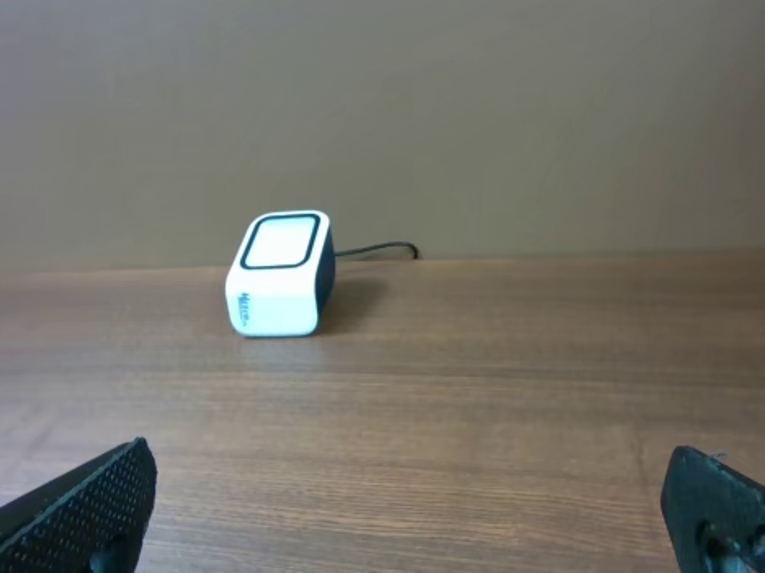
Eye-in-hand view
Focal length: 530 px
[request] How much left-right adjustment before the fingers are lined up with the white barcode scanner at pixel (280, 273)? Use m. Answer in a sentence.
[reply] The lateral offset of the white barcode scanner at pixel (280, 273) from the gripper fingertips is 0.124 meters left.
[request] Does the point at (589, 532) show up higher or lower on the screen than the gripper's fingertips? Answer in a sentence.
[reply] The point at (589, 532) is lower in the picture.
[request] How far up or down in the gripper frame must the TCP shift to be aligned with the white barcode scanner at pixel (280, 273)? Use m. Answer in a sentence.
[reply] In the gripper's frame, the vertical correction needed to align with the white barcode scanner at pixel (280, 273) is 0.133 meters down.
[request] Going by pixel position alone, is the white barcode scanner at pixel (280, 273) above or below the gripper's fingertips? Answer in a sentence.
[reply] In the image, the white barcode scanner at pixel (280, 273) is above the gripper's fingertips.
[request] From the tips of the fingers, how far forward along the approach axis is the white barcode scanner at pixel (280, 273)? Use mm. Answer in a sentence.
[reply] The remaining forward travel before the fingers are even with the white barcode scanner at pixel (280, 273) is 384 millimeters.
